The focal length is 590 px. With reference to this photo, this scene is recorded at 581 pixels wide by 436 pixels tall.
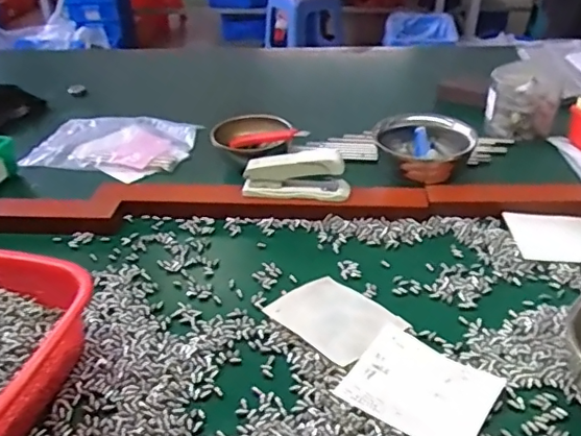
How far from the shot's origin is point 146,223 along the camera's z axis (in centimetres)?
69.0

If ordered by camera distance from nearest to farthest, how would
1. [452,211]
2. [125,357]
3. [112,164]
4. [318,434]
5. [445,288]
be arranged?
[318,434], [125,357], [445,288], [452,211], [112,164]

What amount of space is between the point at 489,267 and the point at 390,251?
0.104 meters

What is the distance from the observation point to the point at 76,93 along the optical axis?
1.050 meters

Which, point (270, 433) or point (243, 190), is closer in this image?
point (270, 433)

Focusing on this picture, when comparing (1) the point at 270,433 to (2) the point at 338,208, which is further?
(2) the point at 338,208

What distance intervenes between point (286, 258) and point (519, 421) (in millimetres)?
287

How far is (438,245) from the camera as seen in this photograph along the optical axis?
2.130 feet

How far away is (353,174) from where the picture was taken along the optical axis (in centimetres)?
77.6

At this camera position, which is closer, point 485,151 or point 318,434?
point 318,434

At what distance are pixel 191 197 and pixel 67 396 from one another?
29.9 cm

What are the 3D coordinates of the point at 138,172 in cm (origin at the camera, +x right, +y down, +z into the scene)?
(-20.6, -6.1, 79.3)

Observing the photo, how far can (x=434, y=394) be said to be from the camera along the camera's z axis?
46.6 centimetres

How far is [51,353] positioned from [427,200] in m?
0.435

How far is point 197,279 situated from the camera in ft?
2.000

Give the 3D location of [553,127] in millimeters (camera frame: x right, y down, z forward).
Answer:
(379, -130, 850)

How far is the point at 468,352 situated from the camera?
1.683 ft

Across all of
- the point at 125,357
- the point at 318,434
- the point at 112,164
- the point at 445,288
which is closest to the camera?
the point at 318,434

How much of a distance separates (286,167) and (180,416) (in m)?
0.322

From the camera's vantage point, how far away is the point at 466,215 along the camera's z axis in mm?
686

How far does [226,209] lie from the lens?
701 mm

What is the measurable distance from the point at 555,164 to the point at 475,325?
393 mm

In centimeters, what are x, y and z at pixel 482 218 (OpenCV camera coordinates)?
(22.3, 0.1, 68.1)
